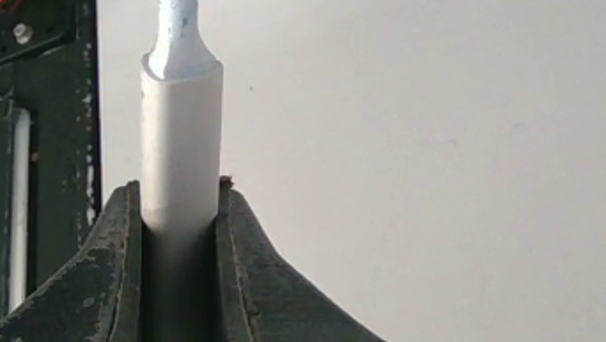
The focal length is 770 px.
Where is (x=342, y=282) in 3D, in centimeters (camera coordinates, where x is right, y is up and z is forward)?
(1.7, -5.3, 37.6)

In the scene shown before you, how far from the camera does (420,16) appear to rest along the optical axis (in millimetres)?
420

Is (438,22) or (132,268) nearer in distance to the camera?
(132,268)

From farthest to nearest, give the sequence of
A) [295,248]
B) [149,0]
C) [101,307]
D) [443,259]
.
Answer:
[149,0] → [295,248] → [443,259] → [101,307]

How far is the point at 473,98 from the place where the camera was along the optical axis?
0.391 m

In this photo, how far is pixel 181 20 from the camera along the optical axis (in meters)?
0.106

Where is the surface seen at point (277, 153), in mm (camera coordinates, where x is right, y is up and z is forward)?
(-15, 10, 416)

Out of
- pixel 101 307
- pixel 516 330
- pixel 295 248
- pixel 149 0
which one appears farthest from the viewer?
pixel 149 0

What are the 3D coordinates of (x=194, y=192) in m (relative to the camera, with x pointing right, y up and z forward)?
(-0.017, -0.003, 0.117)

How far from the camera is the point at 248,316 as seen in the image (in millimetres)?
88

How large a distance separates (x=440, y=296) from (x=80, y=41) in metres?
0.291

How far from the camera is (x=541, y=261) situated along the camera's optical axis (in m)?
0.351

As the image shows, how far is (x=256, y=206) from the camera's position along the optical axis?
1.338ft

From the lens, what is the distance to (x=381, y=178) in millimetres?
390

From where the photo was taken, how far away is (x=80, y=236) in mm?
436

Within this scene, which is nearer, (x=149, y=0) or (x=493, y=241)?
(x=493, y=241)

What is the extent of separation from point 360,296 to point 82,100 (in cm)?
22.4

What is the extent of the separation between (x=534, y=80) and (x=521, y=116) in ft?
0.064

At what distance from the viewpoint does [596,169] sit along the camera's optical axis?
0.359 metres

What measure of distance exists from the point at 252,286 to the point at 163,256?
2.7 cm

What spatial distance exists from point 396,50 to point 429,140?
0.190 feet

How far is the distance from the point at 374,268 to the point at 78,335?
30.1 centimetres
